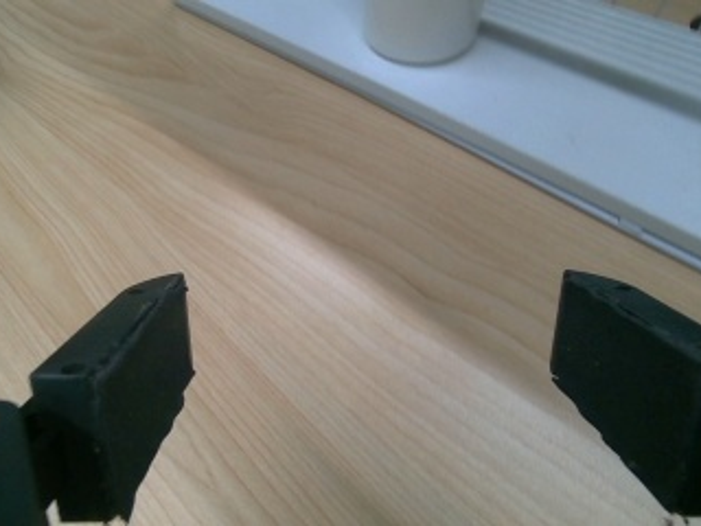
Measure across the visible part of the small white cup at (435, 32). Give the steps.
Actual span: about 6.1 cm
Edges: (364, 32), (476, 32)
Span in pixels = 476 - 364 = 112 px
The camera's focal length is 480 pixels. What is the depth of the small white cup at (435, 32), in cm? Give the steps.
Distance = focal length * actual span / span in pixels = 480 * 6.1 / 112 = 26.1 cm
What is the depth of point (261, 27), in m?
0.297
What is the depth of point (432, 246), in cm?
21.4
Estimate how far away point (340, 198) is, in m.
0.232
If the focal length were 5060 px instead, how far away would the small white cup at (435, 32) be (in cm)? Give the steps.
Distance = focal length * actual span / span in pixels = 5060 * 6.1 / 112 = 275.6 cm
